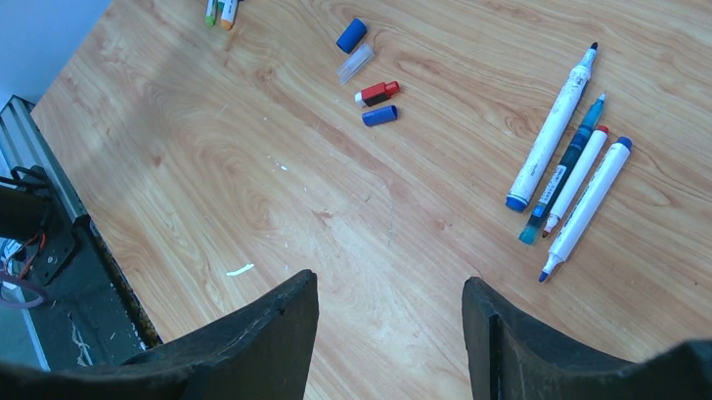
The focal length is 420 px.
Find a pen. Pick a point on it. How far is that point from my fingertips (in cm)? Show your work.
Where the fingertips would meet: pixel (388, 283), depth ≈ 14.9 cm
Pen: pixel (615, 156), depth ≈ 27.7 cm
Forward = object depth − fingertip depth = 27.7 − 14.9 = 12.8 cm
Right of the fingertips ≈ 14.5 cm
Down from the fingertips ≈ -6.8 cm
Straight-line distance = √(forward² + right² + down²) = √(12.8² + 14.5² + (-6.8)²) = 20.5 cm
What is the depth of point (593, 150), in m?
0.287
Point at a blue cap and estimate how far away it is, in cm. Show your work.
Position in the image: (356, 29)
Edges: (341, 49), (362, 22)
Span in the image = √((362 − 341)² + (49 − 22)²) = 34 px
Physical span ≈ 3.3 cm
Distance = focal length × physical span / span in the image = 420 × 3.3 / 34 = 40.8 cm
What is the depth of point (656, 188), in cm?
27.2
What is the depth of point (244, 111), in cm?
45.5
